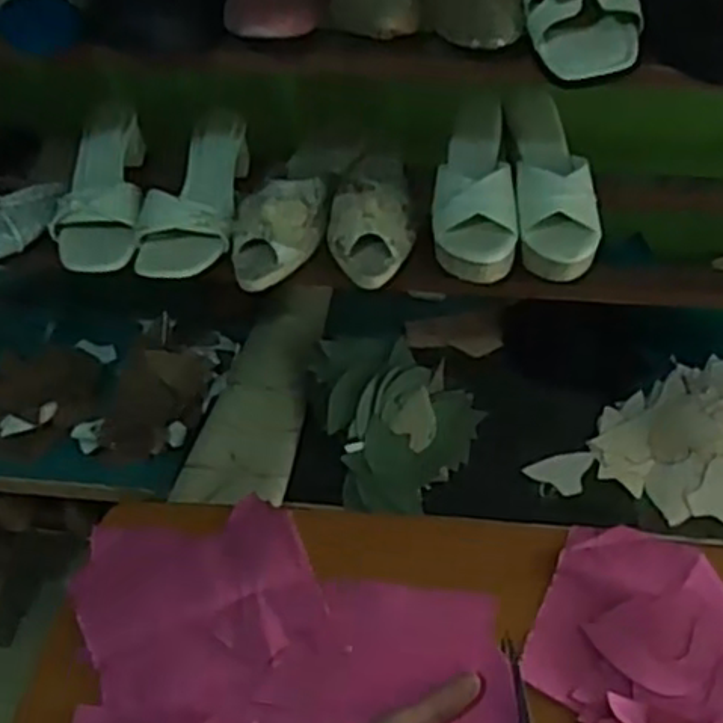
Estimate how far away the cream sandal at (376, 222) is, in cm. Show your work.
Edges: (358, 161), (379, 289)
Real size ≈ 13.6 cm
Size in pixels = sqrt((379 - 358)^2 + (289 - 161)^2) = 130 px
Focal length ≈ 900 px
Distance from the camera = focal length * real size / size in pixels = 900 * 13.6 / 130 = 94.2 cm
